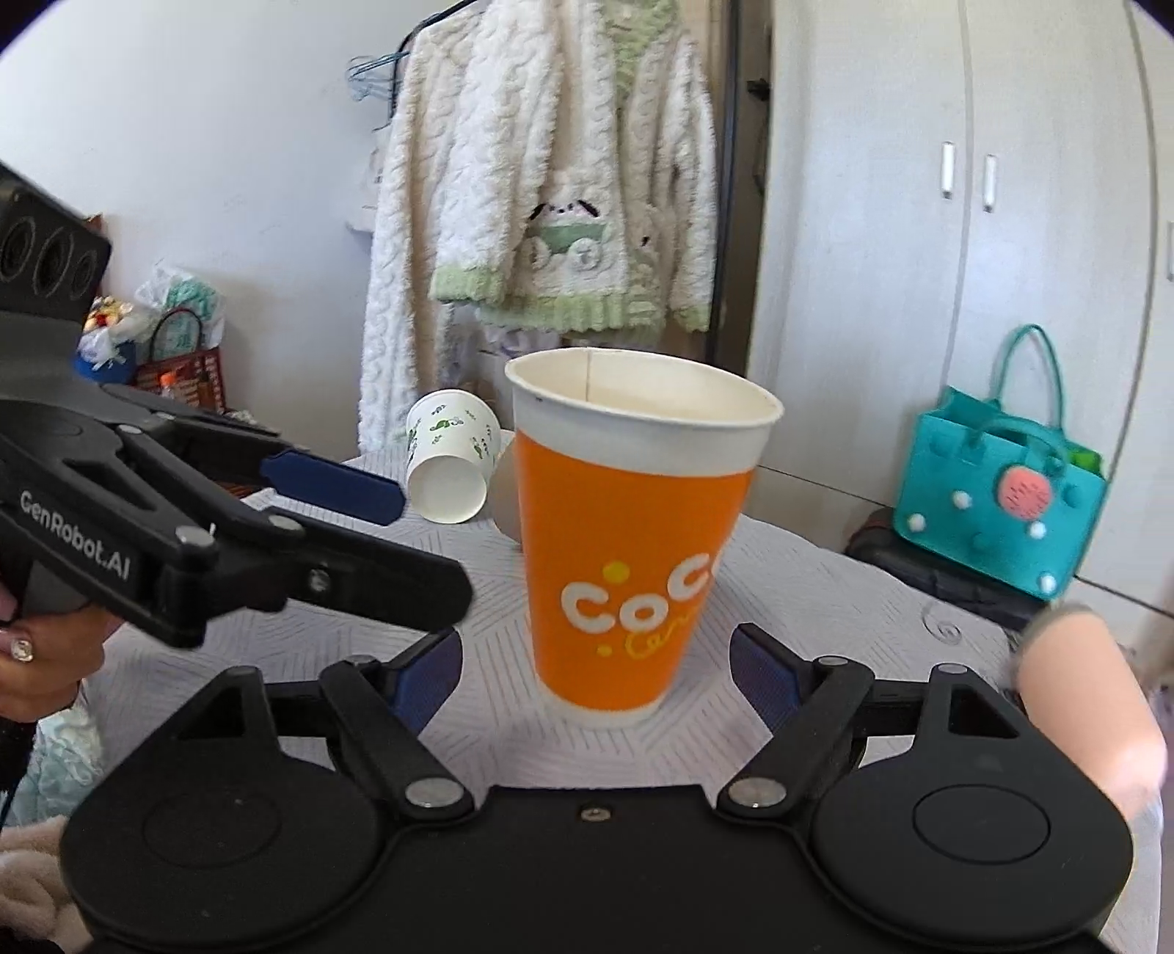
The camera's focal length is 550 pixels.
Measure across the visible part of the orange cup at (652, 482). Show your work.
Actual span ≈ 12.9 cm
Endpoints: (640, 352), (672, 679)
Span in the image = sqrt((672 - 640)^2 + (679 - 352)^2) = 329 px
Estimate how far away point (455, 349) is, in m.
1.507
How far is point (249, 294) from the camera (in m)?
1.076
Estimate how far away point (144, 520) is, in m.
0.067
